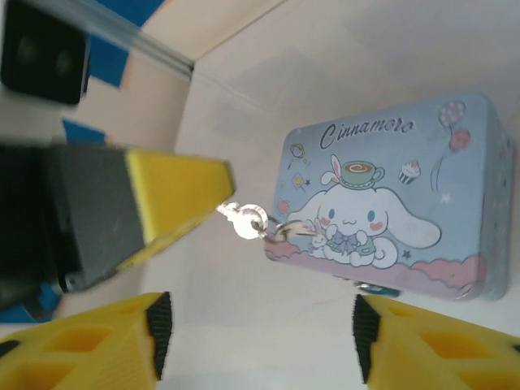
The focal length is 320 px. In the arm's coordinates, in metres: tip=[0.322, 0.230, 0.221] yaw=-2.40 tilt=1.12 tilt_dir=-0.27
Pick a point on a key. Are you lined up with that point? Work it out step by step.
Key: at (243, 219)
Where the gripper would land if lowered vertically: (481, 323)
Offset right in the picture ≈ -0.023 m
Offset up in the picture ≈ 0.036 m
Picture right, in the arm's axes = (cos(yaw), sin(yaw)) = (cos(-2.40), sin(-2.40)) = (-0.737, -0.675)
Picture up, in the arm's axes = (-sin(yaw), cos(yaw)) = (0.675, -0.737)
Move = offset right · picture right + offset up · picture up = -0.023 · (-0.737, -0.675) + 0.036 · (0.675, -0.737) = (0.041, -0.011) m
New position = tip + move = (0.322, 0.230) + (0.041, -0.011) = (0.363, 0.219) m
Distance to move = √(0.041² + (-0.011)²) = 0.042 m
Lined up (within 0.02 m)? 0.042 ≥ 0.02, so no
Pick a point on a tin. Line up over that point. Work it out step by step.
Tin: at (390, 211)
Where the gripper would land if lowered vertically: (481, 323)
Offset right in the picture ≈ -0.018 m
Offset up in the picture ≈ 0.069 m
Picture right, in the arm's axes = (cos(yaw), sin(yaw)) = (cos(-2.40), sin(-2.40)) = (-0.737, -0.675)
Picture up, in the arm's axes = (-sin(yaw), cos(yaw)) = (0.675, -0.737)
Move = offset right · picture right + offset up · picture up = -0.018 · (-0.737, -0.675) + 0.069 · (0.675, -0.737) = (0.060, -0.039) m
New position = tip + move = (0.322, 0.230) + (0.060, -0.039) = (0.382, 0.191) m
Distance to move = √(0.060² + (-0.039)²) = 0.072 m
Lined up to begin with (within 0.02 m)? 0.072 ≥ 0.02, so no
